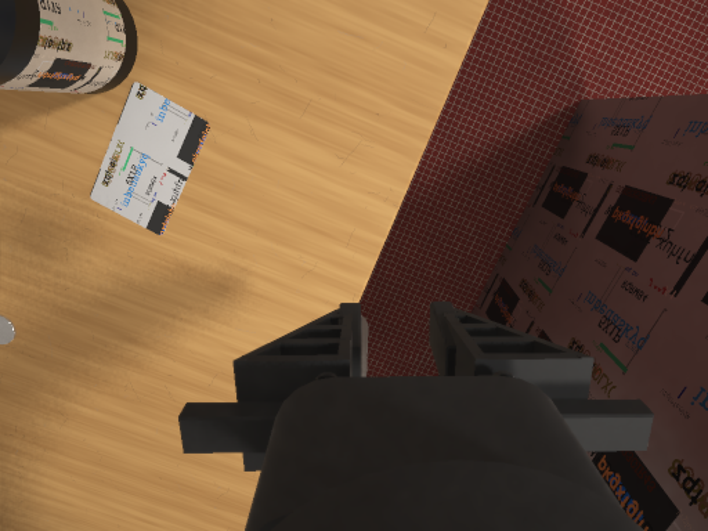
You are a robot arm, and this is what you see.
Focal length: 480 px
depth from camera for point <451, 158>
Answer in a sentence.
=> The distance from the camera to point <451, 158> is 1033mm.
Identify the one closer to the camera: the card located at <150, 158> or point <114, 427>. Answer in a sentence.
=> Looking at the card located at <150, 158> and point <114, 427>, what sits nearer the lens is the card located at <150, 158>.
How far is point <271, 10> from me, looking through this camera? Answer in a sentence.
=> Point <271, 10> has a depth from the camera of 286mm.
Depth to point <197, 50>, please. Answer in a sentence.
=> The distance between the camera and point <197, 50> comes out to 295mm.
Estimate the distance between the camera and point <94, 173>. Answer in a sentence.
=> As far as I can tell, point <94, 173> is 322mm from the camera.
